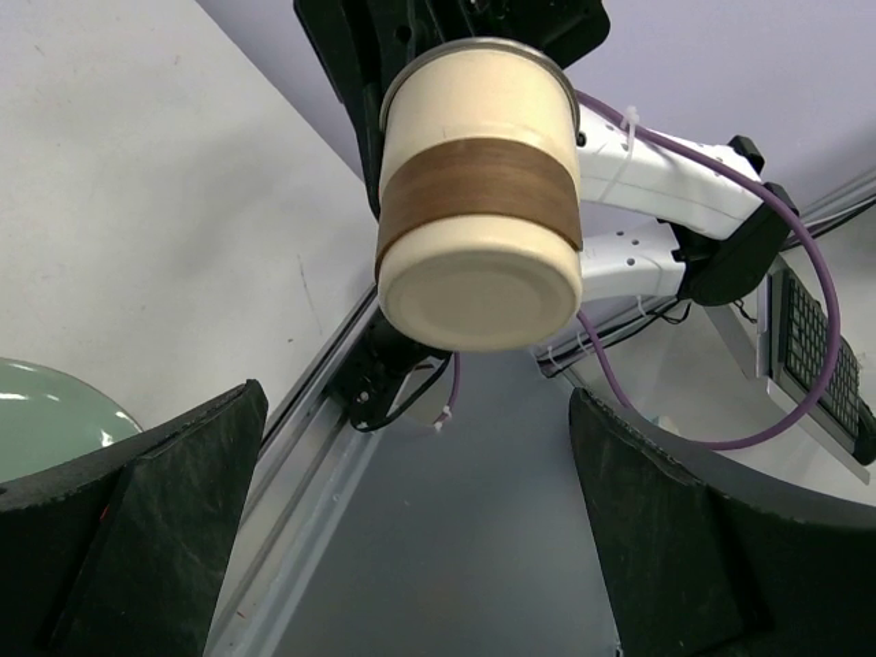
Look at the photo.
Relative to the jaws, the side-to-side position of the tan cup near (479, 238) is 0.7 in right.
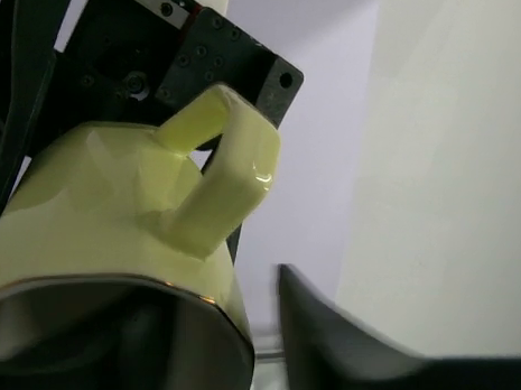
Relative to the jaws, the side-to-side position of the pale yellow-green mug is 1.1 in left.
